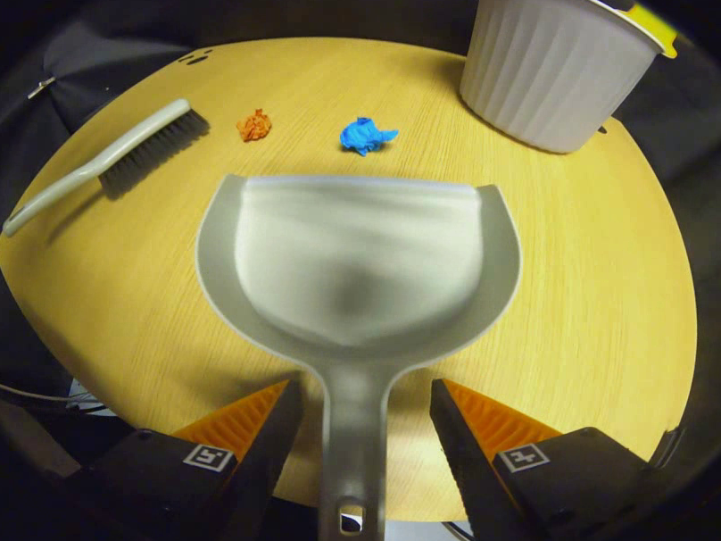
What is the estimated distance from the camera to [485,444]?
81 millimetres

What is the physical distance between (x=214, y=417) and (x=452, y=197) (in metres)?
0.220

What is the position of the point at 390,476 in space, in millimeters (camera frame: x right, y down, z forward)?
(18, 154, 141)

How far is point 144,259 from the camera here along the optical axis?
0.199 meters

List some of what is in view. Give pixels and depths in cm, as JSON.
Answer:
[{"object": "dustpan", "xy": [357, 267], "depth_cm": 19.3}]

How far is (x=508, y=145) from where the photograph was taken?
0.255 m

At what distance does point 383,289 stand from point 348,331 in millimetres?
39

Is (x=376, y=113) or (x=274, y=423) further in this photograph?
(x=376, y=113)

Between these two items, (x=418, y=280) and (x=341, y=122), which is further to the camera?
(x=341, y=122)

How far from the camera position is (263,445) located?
8.6 centimetres

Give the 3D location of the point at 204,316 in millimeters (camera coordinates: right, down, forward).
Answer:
(-112, 38, 182)

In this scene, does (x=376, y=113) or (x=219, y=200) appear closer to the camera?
(x=219, y=200)

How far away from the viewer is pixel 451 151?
24.6 cm

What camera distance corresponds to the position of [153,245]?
0.204 m

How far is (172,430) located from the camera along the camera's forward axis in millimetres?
144

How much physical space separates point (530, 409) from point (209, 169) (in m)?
0.362

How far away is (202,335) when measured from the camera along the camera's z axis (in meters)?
0.177

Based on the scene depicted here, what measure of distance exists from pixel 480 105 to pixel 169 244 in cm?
35.6
